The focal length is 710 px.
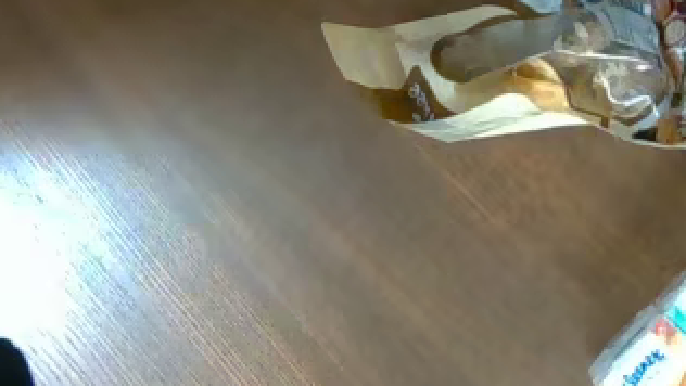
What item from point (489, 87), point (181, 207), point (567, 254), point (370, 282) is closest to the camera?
point (489, 87)

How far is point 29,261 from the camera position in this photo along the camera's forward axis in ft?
1.650

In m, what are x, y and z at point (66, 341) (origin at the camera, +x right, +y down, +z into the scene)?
(-0.175, 0.094, 0.494)

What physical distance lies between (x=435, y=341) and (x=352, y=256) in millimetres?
71

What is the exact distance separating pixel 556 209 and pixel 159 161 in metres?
0.256

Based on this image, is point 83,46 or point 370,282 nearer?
point 370,282

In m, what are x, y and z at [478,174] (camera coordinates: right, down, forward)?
(0.083, -0.011, 0.424)

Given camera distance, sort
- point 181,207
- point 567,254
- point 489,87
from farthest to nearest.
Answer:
point 181,207, point 567,254, point 489,87

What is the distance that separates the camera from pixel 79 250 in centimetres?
49.4

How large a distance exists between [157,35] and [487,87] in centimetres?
23.3

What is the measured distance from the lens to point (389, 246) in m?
0.437

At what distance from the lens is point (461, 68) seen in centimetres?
39.1

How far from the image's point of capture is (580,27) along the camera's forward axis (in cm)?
36.9

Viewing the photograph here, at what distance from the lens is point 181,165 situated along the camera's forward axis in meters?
0.476

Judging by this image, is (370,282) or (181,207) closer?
(370,282)

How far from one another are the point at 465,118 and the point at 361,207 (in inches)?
4.52

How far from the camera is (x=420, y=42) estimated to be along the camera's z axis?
421 millimetres

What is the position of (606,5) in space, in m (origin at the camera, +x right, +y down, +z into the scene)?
(0.151, -0.107, 0.380)

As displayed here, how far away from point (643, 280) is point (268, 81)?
263mm

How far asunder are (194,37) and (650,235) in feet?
1.034

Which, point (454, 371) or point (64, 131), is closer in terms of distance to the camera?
point (454, 371)

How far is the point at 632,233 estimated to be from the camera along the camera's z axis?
39.8 cm

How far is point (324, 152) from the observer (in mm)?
450
